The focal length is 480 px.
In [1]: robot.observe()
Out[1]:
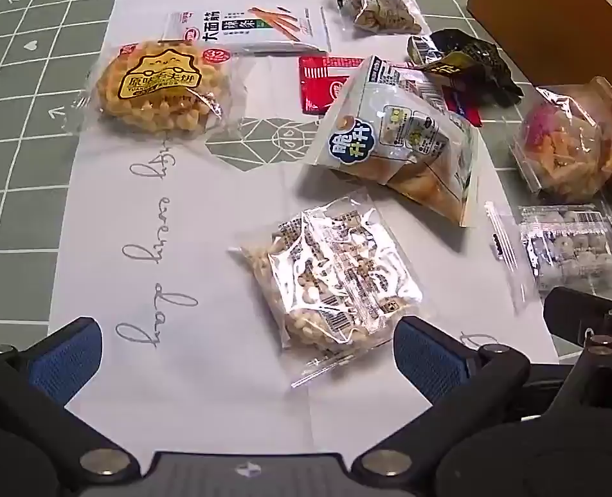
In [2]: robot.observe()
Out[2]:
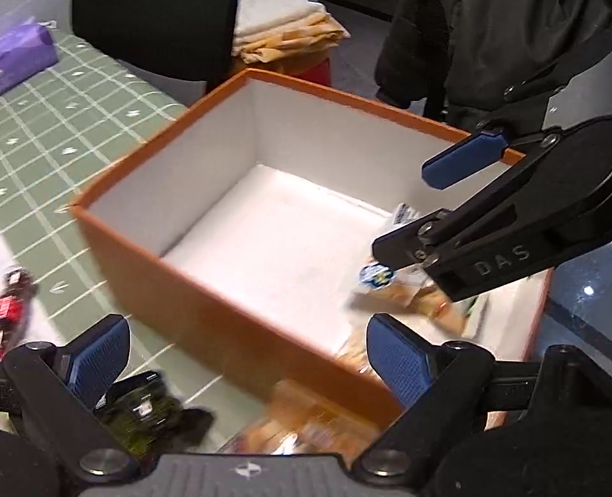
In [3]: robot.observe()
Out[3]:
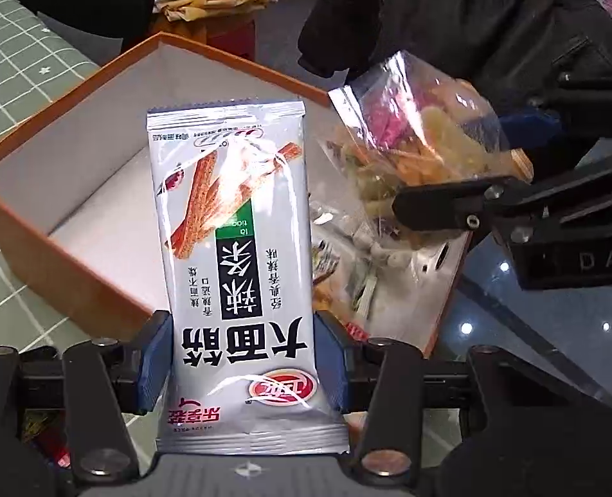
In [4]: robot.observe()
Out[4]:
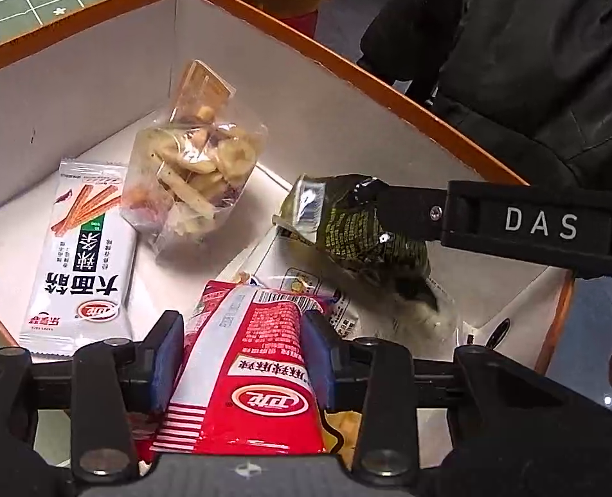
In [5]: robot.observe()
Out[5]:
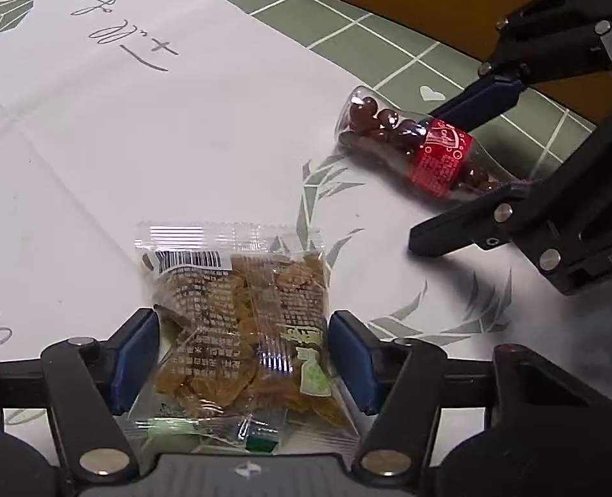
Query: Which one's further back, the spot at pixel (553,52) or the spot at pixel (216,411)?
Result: the spot at pixel (553,52)
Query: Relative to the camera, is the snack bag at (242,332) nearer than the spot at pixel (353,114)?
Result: yes
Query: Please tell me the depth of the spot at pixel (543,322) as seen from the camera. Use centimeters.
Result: roughly 18.9cm
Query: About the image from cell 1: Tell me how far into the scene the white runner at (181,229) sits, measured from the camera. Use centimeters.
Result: roughly 28.3cm
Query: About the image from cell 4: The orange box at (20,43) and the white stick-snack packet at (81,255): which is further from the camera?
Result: the white stick-snack packet
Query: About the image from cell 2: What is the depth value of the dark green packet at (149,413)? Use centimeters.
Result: roughly 29.3cm
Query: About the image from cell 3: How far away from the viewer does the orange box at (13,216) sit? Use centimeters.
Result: roughly 23.3cm
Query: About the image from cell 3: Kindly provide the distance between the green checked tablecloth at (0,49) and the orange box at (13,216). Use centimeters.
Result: roughly 43.9cm
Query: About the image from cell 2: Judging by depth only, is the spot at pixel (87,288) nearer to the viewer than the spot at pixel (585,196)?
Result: no
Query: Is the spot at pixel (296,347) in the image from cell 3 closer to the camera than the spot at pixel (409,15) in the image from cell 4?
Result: yes
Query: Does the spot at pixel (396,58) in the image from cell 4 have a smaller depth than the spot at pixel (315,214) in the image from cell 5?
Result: no
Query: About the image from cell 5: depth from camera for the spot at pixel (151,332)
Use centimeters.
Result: roughly 12.9cm
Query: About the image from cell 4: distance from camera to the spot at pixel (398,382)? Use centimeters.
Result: roughly 9.0cm
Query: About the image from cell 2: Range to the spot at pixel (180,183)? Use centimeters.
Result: roughly 39.4cm
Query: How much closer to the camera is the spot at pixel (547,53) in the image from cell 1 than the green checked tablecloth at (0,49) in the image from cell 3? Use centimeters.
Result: 15.3cm
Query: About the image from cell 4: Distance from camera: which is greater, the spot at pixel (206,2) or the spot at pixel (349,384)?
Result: the spot at pixel (206,2)
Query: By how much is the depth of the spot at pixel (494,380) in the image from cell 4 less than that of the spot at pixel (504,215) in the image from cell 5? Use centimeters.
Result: 6.6cm
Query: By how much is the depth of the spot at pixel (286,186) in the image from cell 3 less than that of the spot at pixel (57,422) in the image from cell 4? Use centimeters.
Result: 4.8cm
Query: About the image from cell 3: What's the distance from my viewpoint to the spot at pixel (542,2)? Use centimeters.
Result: roughly 54.4cm
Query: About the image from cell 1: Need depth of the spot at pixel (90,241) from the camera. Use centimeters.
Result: roughly 27.3cm
